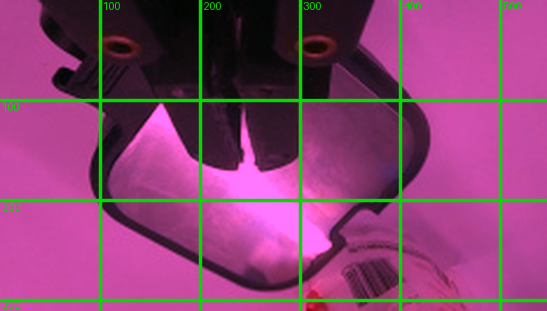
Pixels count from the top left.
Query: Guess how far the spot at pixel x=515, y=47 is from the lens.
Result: 23.5 cm
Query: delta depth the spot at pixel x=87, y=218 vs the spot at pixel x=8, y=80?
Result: 4.2 cm
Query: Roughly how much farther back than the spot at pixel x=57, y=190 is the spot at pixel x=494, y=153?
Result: 4.4 cm
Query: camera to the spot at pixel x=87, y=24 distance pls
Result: 6.5 cm
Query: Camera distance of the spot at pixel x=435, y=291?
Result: 23.6 cm
